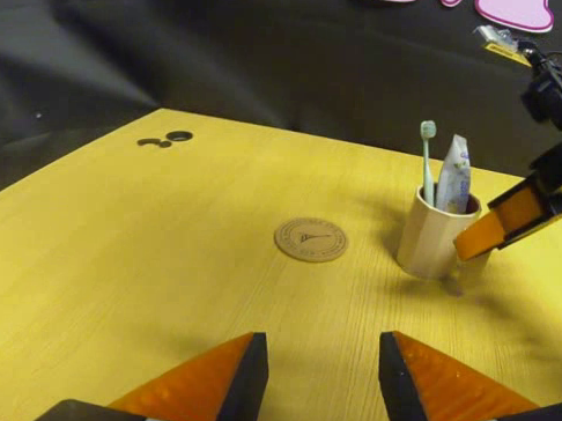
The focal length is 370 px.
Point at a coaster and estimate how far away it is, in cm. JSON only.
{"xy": [311, 239], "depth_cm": 45.0}
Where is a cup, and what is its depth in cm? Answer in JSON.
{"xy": [435, 235], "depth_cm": 37.4}
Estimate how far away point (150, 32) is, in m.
0.657
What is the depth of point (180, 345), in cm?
27.7
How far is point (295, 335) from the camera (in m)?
0.308
